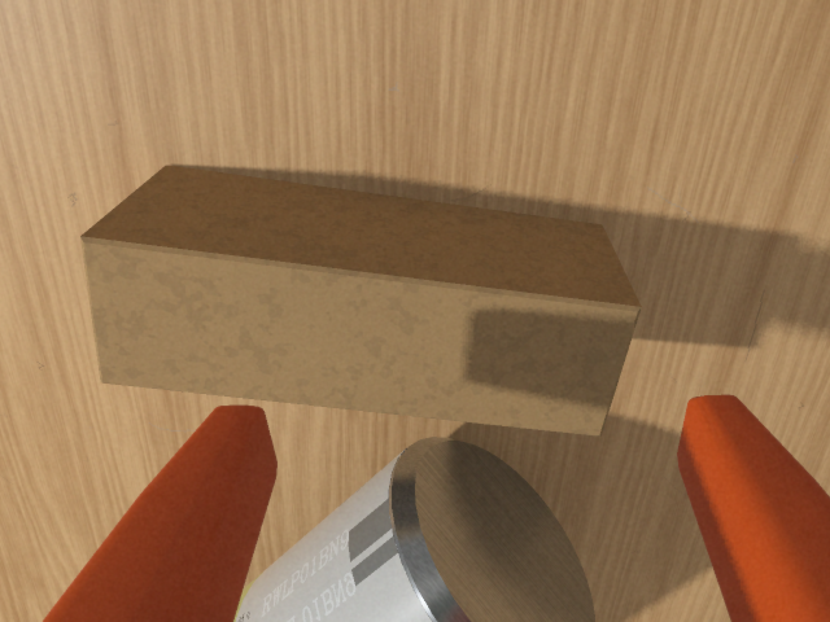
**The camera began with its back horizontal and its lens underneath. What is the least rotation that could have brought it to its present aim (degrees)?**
30°

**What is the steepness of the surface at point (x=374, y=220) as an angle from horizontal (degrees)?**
90°

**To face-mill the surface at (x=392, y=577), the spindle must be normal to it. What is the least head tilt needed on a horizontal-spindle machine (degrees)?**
37°

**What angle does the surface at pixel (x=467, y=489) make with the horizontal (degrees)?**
90°

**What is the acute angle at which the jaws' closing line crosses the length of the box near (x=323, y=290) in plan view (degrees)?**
10°

